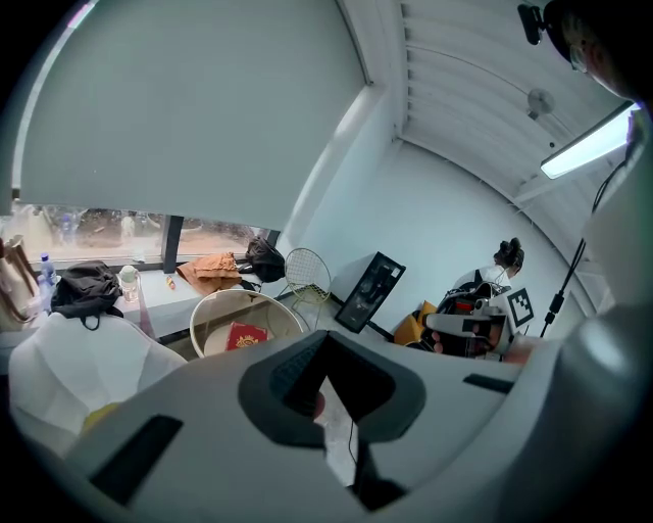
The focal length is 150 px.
(1) From where the camera is, is the spot at pixel (428,200) the more distant one compared to the spot at pixel (340,165)?
Solution: yep
(2) Checking: how far is the spot at pixel (461,240) from my camera right now? In feet, please. Just the number.
Solution: 5.7
(3) I need to know which of the spot at pixel (299,157) and the spot at pixel (364,245) is farther from the camera.
Solution: spot at pixel (364,245)
(4) does the spot at pixel (400,308) exceed 20 ft in distance from the camera
Solution: nope
(5) How far away does the spot at pixel (416,302) sit from the point where this was shot? In feet, please. Just the number.
Solution: 6.5
(6) Straight-line distance, the spot at pixel (400,308) to the spot at pixel (428,200)? In feet, please. Just the number.
Solution: 5.2
